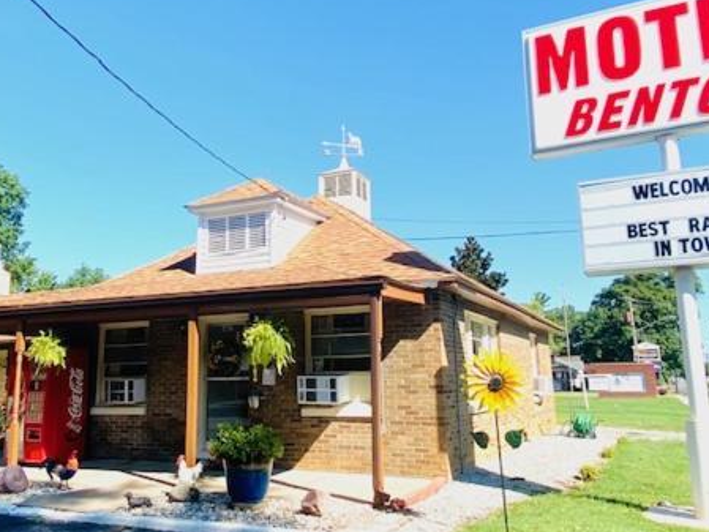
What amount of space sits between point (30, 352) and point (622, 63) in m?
10.5

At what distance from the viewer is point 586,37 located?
954cm

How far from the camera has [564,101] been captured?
379 inches

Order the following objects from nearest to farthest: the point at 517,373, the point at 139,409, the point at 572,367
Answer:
the point at 517,373 → the point at 139,409 → the point at 572,367

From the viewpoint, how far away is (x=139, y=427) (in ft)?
42.1

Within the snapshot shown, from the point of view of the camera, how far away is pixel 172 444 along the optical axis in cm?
1249

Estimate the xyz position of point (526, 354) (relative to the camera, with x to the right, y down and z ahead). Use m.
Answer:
(4.55, 2.35, 17.95)

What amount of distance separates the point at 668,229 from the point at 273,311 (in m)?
6.40

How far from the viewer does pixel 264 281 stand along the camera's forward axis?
11.1 meters

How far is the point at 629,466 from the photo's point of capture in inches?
488

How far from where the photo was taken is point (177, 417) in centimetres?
1253

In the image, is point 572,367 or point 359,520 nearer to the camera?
point 359,520

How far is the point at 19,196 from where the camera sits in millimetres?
50522

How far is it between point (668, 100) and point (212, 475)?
891 cm

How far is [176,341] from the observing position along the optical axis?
41.9 feet

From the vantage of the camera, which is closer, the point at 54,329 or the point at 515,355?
the point at 54,329

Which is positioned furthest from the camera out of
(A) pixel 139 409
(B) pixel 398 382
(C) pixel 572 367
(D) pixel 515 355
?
(C) pixel 572 367

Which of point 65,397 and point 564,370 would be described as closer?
point 65,397

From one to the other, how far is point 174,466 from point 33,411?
2.99 m

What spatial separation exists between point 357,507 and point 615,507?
10.7ft

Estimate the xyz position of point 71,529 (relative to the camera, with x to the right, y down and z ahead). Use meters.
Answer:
(-3.34, 3.11, 7.63)

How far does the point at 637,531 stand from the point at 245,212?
28.8 ft

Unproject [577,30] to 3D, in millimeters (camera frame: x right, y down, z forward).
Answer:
(3173, -3374, 9612)
